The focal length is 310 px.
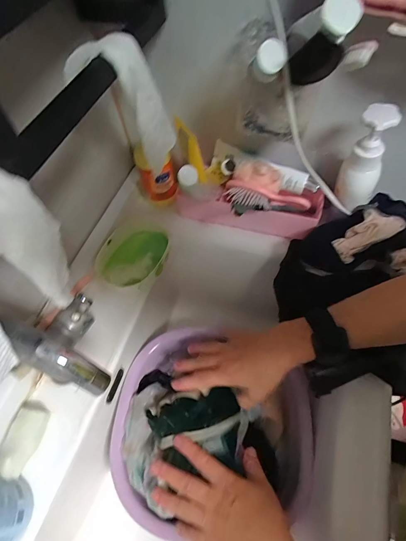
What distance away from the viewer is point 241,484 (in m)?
0.333

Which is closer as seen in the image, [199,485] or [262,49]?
[262,49]

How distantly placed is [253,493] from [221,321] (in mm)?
336

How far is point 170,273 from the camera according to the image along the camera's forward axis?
2.033ft

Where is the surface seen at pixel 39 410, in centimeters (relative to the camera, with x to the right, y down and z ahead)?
(-22.1, 18.8, 41.9)

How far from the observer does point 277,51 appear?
0.980 ft

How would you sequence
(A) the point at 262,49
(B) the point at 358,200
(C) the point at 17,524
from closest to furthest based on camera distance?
(A) the point at 262,49 < (C) the point at 17,524 < (B) the point at 358,200

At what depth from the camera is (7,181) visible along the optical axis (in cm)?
21.6

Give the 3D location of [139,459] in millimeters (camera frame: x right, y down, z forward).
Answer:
(-88, 260, 428)

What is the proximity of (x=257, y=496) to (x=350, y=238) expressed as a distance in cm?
32.1

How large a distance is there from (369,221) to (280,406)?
0.954 ft

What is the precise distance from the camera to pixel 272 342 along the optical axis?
0.352 m

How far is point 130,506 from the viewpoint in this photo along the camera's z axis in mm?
401

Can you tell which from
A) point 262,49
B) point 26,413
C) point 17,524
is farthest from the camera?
point 26,413

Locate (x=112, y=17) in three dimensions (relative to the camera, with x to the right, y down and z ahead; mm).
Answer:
(-116, -325, 399)

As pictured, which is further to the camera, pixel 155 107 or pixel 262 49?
pixel 155 107

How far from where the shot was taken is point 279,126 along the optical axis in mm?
394

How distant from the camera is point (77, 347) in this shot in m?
0.465

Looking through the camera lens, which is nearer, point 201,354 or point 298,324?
point 298,324

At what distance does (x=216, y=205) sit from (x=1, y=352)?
1.256ft

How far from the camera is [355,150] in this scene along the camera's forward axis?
40.5 cm

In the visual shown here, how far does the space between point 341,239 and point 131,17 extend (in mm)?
393

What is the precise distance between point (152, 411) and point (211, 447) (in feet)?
0.334
